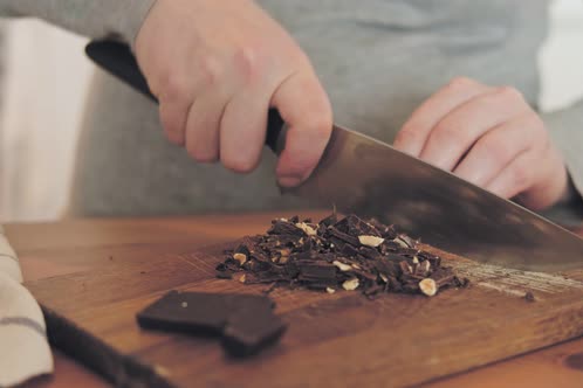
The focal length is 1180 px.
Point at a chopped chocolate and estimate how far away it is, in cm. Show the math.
Position in the image: (338, 257)
Opposite edges: (226, 250), (465, 281)
Apparent size = √((465 − 226)² + (281 − 250)²) = 241 px
Real size ≈ 12.4 cm
Depth = focal length × real size / apparent size = 1180 × 12.4 / 241 = 60.7 cm
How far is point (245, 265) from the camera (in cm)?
61.1
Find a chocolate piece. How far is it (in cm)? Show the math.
Position in the image: (218, 319)
Opposite edges: (139, 312), (286, 327)
Apparent size = √((286 − 139)² + (327 − 312)²) = 148 px
Real size ≈ 6.5 cm
Depth = focal length × real size / apparent size = 1180 × 6.5 / 148 = 51.8 cm
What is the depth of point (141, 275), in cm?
60.1
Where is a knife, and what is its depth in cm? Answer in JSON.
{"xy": [410, 195], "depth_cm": 65.7}
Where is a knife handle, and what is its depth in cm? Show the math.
Position in the image: (137, 81)
Opposite edges: (88, 48), (280, 137)
Apparent size = √((280 − 88)² + (137 − 48)²) = 212 px
Real size ≈ 12.9 cm
Depth = focal length × real size / apparent size = 1180 × 12.9 / 212 = 71.8 cm
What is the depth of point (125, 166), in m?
0.89
